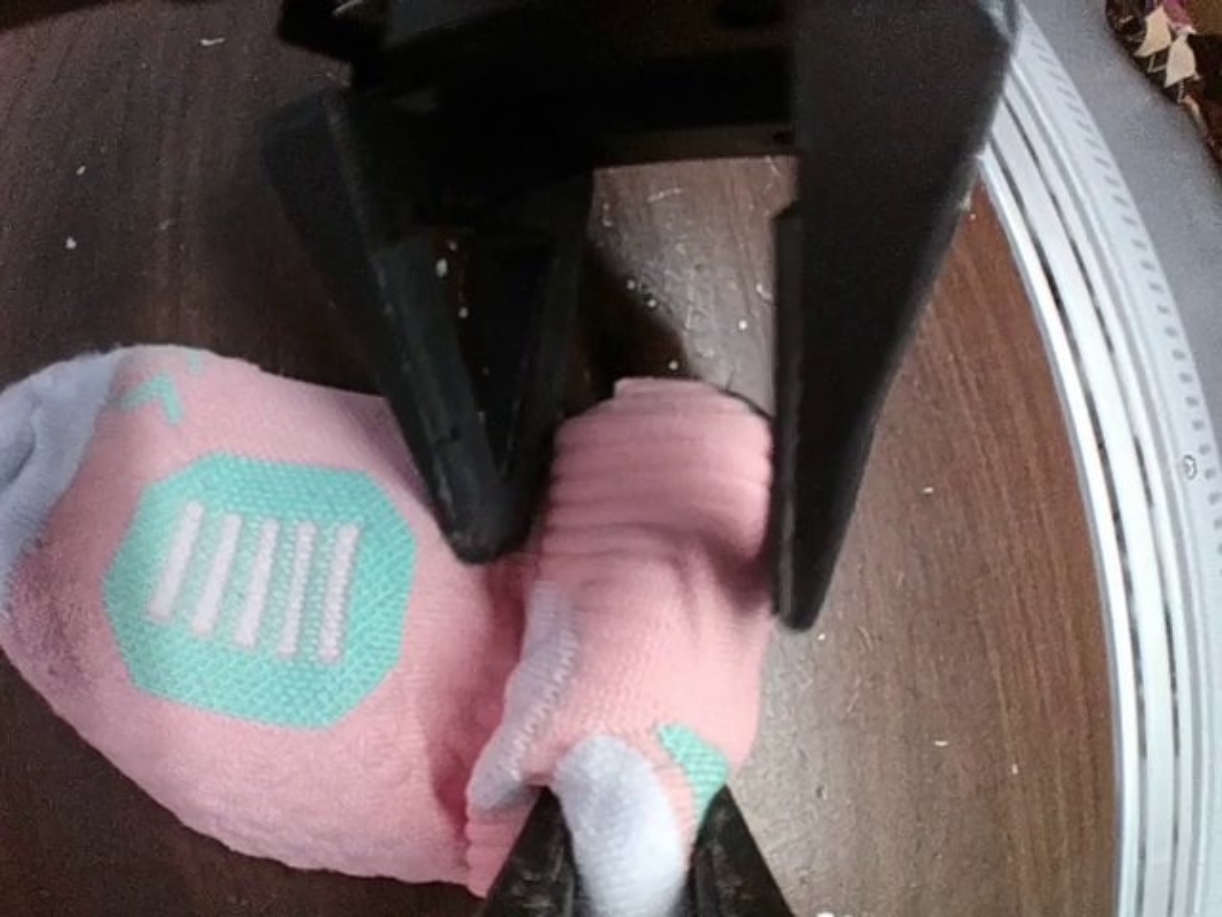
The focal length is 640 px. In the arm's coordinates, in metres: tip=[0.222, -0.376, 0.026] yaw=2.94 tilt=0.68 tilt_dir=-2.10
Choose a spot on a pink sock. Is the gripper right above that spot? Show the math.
Pink sock: pixel (239, 600)
Going straight down, the gripper lands at: (634, 810)
Error right in the image ~ -0.064 m
Error up in the image ~ 0.032 m
Image right, in the arm's axes = (cos(yaw), sin(yaw)) = (cos(2.94), sin(2.94)) = (-0.980, 0.200)
Image up, in the arm's axes = (-sin(yaw), cos(yaw)) = (-0.200, -0.980)
Move = error right * image right + error up * image up = -0.064 * (-0.980, 0.200) + 0.032 * (-0.200, -0.980) = (0.056, -0.044) m
Target = tip + move = (0.222, -0.376) + (0.056, -0.044) = (0.278, -0.420) m
Length of the move = sqrt(0.056**2 + (-0.044)**2) = 0.071 m
Lined up (within 0.02 m)? 0.071 >= 0.02, so no
